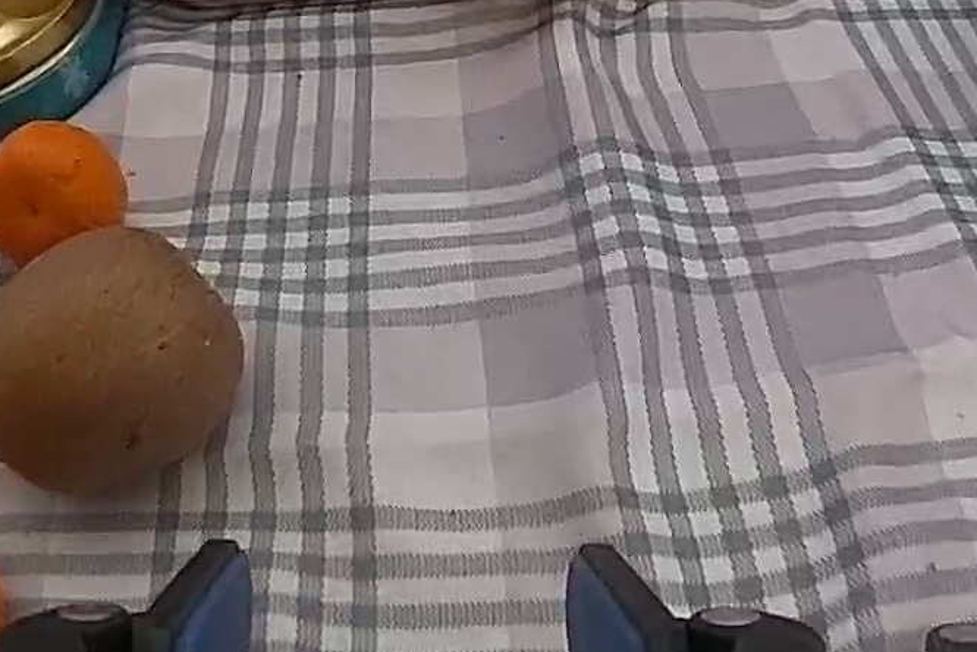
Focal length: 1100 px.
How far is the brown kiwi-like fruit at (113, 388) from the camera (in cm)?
23.4
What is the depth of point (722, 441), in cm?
22.6
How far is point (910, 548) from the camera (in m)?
0.202
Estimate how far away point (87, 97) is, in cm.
32.2
